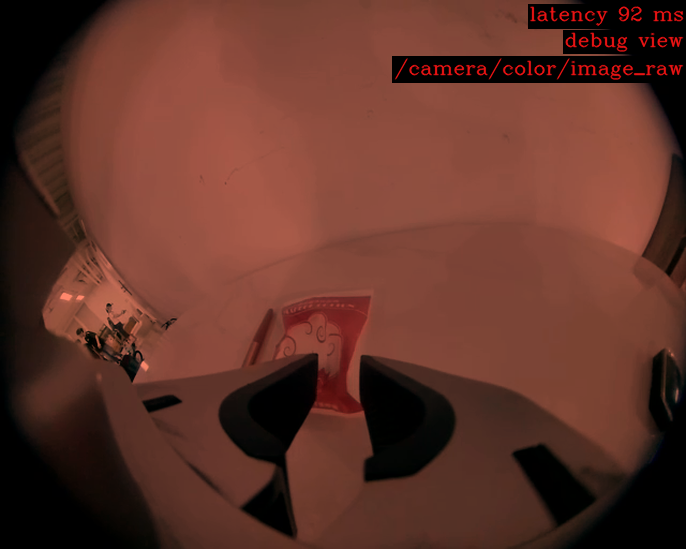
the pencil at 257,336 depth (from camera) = 17cm
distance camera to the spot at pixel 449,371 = 9cm
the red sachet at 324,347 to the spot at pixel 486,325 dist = 13cm
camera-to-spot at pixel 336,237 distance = 27cm
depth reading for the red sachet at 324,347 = 11cm
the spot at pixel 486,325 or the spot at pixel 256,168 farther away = the spot at pixel 256,168
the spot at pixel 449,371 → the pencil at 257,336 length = 19cm
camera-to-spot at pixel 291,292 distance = 22cm
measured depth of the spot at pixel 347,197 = 22cm
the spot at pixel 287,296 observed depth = 22cm
